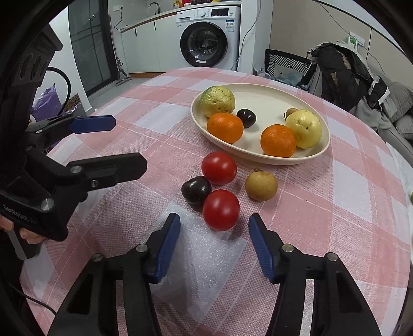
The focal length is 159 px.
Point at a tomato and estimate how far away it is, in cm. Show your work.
Pixel: (221, 210)
Opposite edges: (218, 231), (223, 189)
Size in the image = sqrt((223 - 218)^2 + (231 - 189)^2) = 42 px
True size ≈ 3.0 cm
Distance = focal length * true size / size in the image = 159 * 3.0 / 42 = 11.4 cm
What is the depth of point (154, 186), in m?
0.147
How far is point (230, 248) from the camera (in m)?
0.113
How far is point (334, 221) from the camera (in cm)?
11.9
